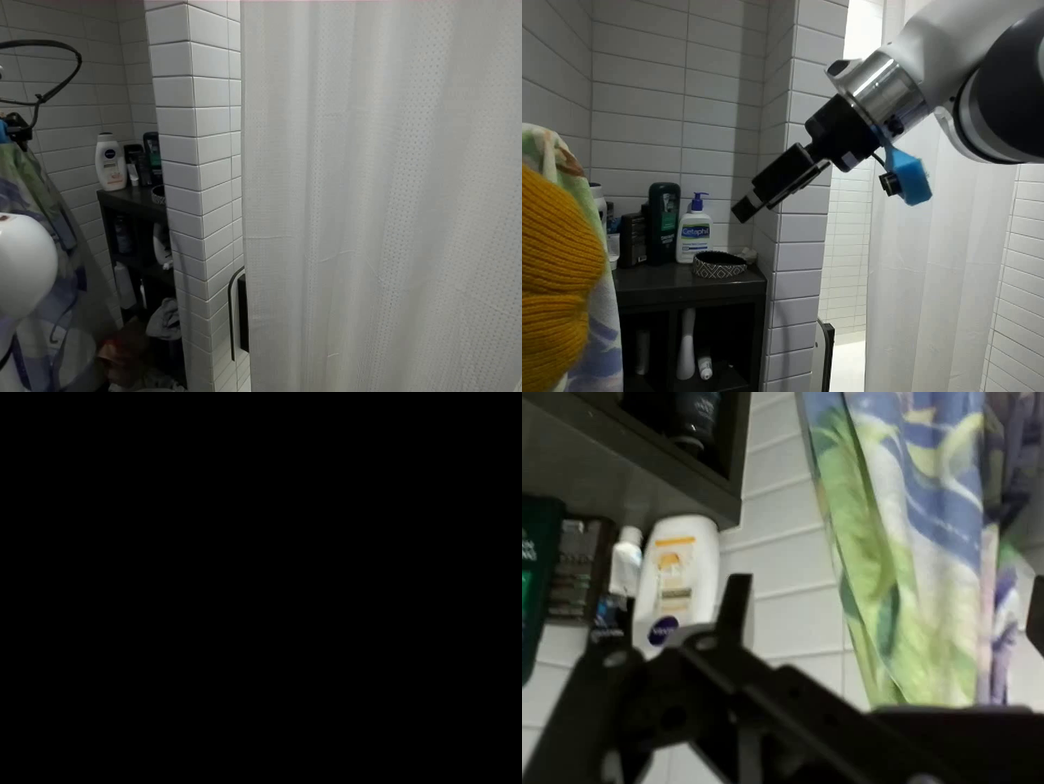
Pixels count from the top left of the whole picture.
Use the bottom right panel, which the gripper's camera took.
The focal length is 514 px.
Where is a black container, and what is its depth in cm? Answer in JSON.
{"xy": [577, 568], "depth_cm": 63.9}
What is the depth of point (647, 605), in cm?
63.1
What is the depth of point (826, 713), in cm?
8.6
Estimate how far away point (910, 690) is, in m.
0.335
